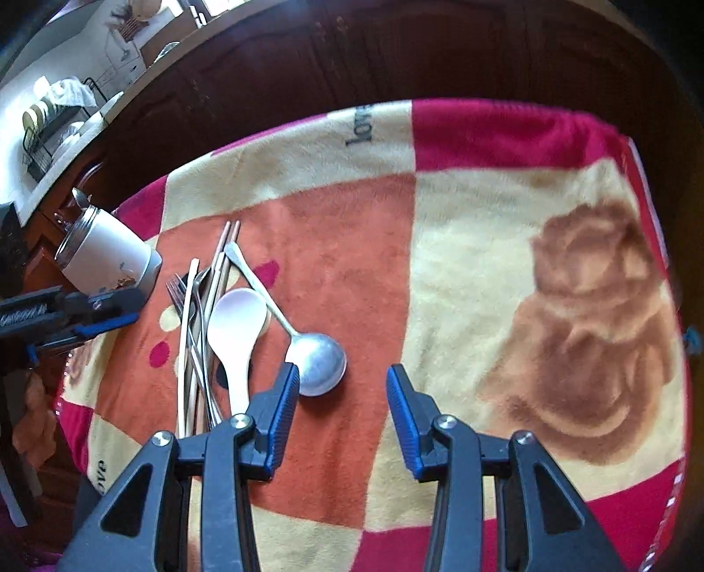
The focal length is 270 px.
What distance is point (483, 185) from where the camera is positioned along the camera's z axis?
0.601 feet

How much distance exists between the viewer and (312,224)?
224 millimetres

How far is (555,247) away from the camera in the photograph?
0.15 m

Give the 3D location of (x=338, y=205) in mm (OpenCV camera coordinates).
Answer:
(-1, -82, 221)

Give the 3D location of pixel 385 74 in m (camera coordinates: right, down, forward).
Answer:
(0.099, -0.491, 0.424)

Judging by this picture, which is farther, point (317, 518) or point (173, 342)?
point (173, 342)

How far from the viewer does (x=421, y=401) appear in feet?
0.31

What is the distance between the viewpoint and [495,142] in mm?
177

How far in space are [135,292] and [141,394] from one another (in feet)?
0.40

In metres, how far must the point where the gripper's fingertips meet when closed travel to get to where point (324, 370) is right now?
0.02

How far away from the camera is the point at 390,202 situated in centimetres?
20.6

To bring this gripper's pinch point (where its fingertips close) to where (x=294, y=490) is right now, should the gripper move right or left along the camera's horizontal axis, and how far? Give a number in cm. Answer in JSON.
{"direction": "left", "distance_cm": 2.8}

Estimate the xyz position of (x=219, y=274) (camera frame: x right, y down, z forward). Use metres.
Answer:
(-0.112, -0.025, 0.235)

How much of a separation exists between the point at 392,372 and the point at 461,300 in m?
0.07

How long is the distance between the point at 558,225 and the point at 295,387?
220 millimetres

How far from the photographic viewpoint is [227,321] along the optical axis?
19.8 cm

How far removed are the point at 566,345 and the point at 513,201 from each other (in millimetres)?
120

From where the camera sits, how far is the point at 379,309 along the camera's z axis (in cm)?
17.2

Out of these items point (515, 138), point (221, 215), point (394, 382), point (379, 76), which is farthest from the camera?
point (379, 76)

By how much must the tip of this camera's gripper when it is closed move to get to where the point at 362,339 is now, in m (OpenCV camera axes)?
(0.013, -0.013, 0.036)

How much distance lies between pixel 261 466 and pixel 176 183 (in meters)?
0.38

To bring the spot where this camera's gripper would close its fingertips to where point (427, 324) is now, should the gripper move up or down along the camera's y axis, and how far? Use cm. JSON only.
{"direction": "up", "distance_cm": 2.2}

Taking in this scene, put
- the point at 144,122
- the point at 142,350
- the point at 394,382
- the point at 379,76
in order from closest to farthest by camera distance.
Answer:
1. the point at 394,382
2. the point at 142,350
3. the point at 379,76
4. the point at 144,122

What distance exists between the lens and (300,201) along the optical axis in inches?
9.31

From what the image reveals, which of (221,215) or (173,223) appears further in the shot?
(173,223)

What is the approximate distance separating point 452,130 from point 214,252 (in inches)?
10.33

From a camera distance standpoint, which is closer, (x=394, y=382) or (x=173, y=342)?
(x=394, y=382)
